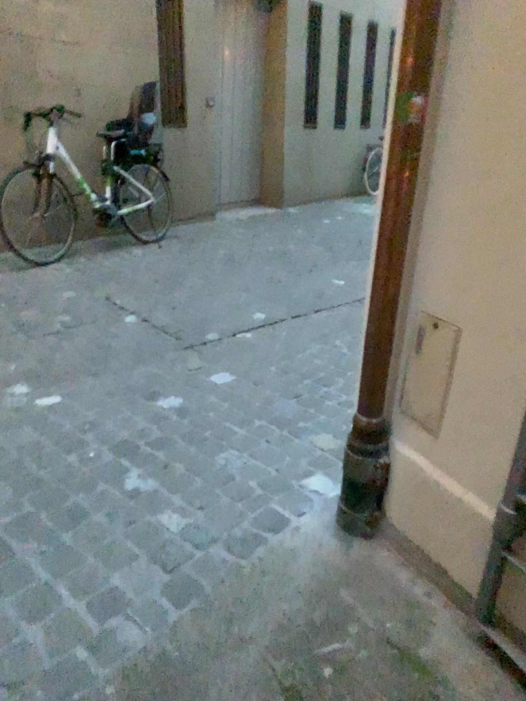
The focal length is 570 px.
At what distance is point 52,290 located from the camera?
3.58 metres

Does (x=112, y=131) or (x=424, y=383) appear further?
(x=112, y=131)

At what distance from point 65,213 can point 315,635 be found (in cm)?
411

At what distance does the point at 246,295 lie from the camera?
12.6 ft

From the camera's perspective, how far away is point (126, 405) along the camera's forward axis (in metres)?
2.34

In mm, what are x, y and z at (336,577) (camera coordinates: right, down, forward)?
(198, 621, 1512)

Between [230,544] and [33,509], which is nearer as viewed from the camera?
[230,544]

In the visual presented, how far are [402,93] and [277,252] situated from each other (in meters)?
3.72

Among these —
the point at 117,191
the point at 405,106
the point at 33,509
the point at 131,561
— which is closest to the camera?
the point at 405,106

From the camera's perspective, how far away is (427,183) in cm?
136

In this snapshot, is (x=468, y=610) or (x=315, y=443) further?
(x=315, y=443)

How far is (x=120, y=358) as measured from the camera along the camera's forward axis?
2.79 meters

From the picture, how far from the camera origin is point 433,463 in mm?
1479

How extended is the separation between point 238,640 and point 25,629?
49cm

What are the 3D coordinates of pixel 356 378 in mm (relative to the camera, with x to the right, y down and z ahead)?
(428, 159, 2602)

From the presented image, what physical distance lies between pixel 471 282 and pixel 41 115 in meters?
4.06

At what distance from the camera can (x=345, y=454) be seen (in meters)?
1.65

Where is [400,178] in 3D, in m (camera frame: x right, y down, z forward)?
(0.32, -0.38, 1.31)

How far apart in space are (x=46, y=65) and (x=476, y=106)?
4.06m

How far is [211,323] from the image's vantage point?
332 centimetres

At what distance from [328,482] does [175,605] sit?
0.68 m

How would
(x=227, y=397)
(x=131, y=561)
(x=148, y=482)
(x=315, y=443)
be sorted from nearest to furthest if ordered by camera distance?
(x=131, y=561) < (x=148, y=482) < (x=315, y=443) < (x=227, y=397)

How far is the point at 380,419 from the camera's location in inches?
64.1
